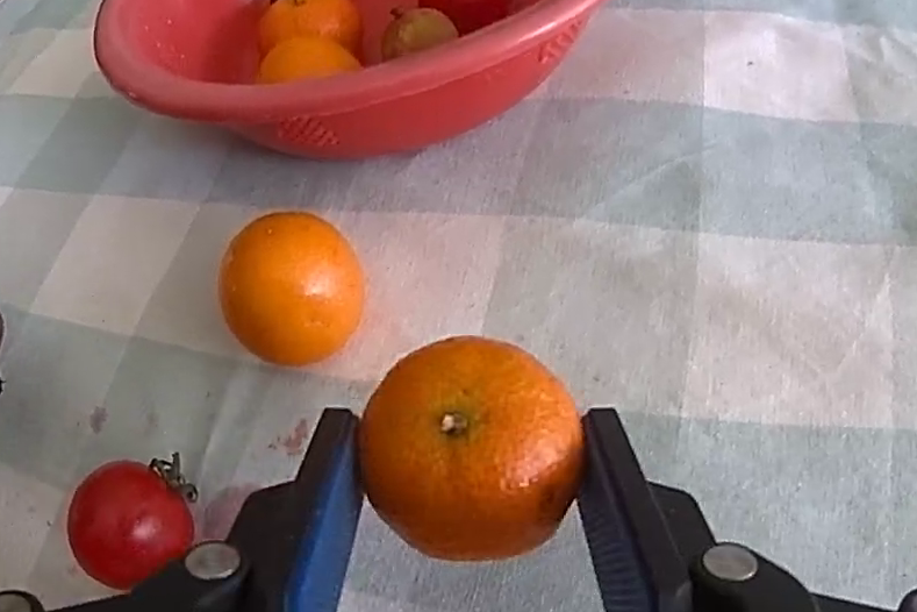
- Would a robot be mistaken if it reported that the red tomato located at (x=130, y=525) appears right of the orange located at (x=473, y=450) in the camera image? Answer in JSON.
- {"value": "yes"}
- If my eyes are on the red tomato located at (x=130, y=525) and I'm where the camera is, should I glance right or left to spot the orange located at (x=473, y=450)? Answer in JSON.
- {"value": "right"}
